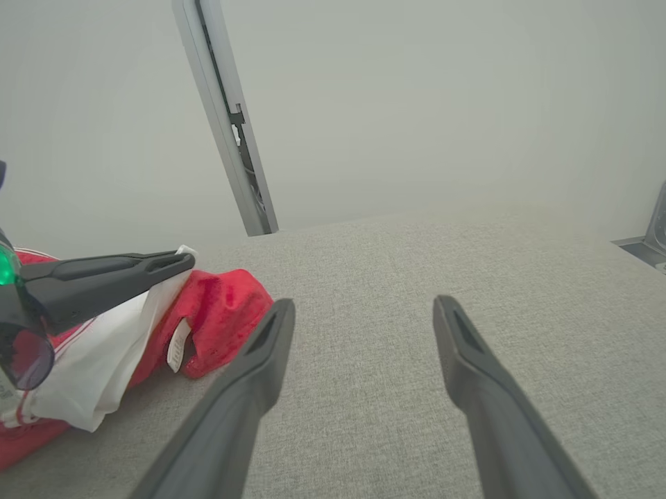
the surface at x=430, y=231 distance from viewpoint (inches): 15.7
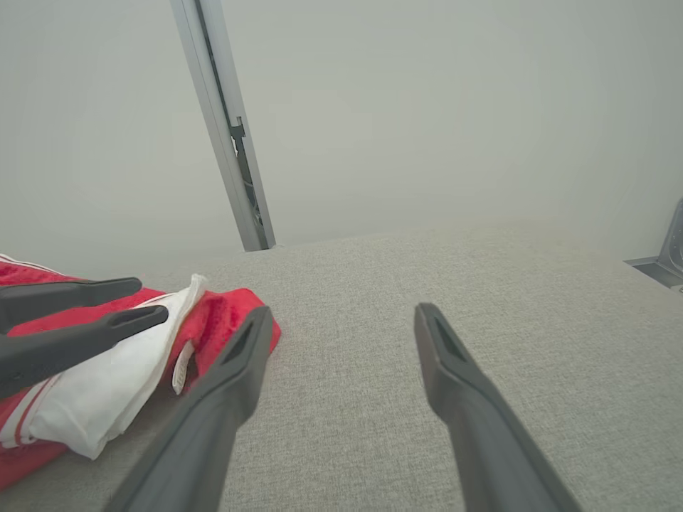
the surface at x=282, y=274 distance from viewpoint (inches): 14.8
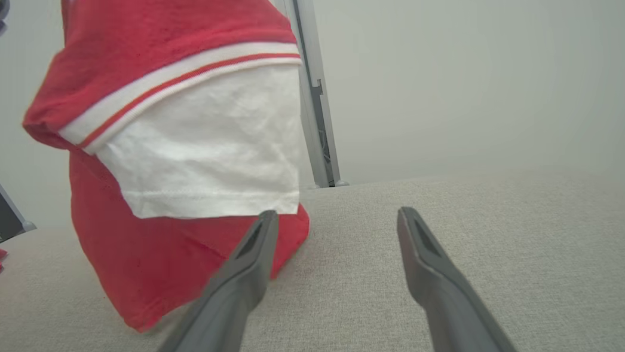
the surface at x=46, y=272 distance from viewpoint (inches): 15.3
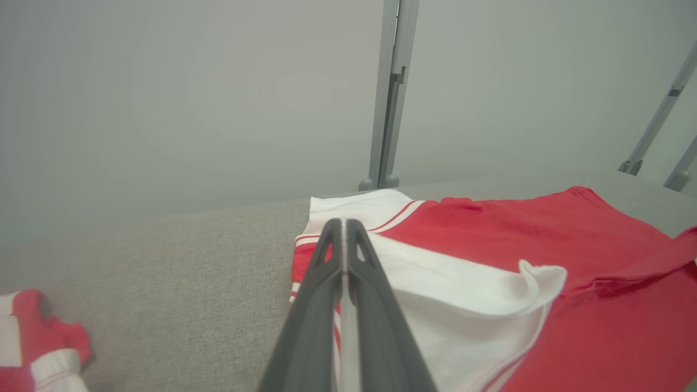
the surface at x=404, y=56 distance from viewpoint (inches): 21.9
